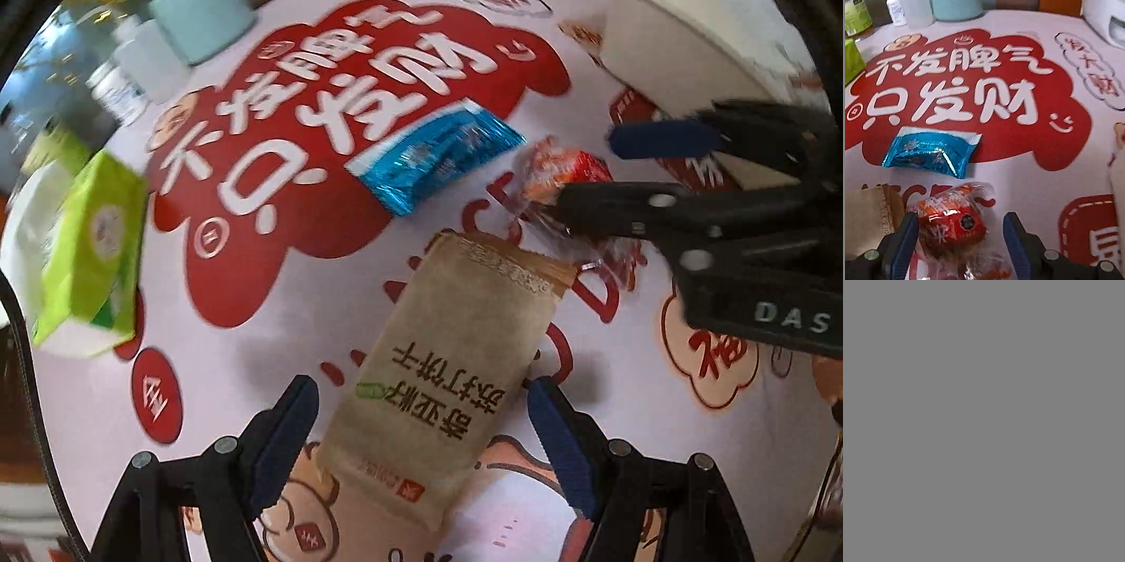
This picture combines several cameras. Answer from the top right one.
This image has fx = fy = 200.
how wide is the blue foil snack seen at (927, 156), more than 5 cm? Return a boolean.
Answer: false
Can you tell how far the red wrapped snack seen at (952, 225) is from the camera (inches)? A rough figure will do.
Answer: That's 5 in.
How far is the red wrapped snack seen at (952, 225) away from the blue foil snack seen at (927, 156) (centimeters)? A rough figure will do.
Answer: Close to 7 cm.
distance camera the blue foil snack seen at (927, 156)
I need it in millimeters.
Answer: 161 mm, roughly.
